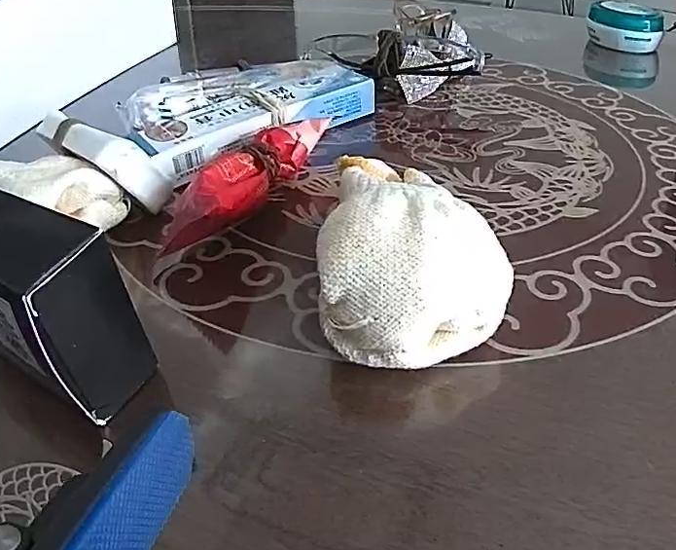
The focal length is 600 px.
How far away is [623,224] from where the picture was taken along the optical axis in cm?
24.7

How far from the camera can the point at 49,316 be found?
0.505 ft

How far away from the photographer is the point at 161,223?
0.278m

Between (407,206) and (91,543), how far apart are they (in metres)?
0.139

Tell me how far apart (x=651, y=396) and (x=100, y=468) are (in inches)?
6.31

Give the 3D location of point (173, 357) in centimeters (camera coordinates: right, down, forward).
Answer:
(-5.9, 2.9, 20.7)

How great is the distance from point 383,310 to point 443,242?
0.089 feet

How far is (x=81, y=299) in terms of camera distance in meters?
0.163

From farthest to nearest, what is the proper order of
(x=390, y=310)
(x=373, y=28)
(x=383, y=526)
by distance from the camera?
(x=373, y=28) > (x=390, y=310) > (x=383, y=526)

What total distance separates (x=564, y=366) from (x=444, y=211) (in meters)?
0.065

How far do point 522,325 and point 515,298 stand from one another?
15 millimetres

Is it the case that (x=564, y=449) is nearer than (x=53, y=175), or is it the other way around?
(x=564, y=449)

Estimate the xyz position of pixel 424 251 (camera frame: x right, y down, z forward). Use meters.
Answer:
(0.026, -0.007, 0.176)

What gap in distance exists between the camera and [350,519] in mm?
152

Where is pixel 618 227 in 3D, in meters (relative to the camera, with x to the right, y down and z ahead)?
(0.124, -0.021, 0.246)

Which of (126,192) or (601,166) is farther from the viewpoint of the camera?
(601,166)

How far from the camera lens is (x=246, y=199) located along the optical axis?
10.18 inches

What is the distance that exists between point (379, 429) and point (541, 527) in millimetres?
56

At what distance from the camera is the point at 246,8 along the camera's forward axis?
0.651 metres

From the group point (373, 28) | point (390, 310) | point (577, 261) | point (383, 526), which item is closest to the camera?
point (383, 526)

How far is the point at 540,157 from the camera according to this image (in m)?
0.303

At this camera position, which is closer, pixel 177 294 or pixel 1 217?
pixel 1 217

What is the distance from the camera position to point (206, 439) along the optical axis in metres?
0.177
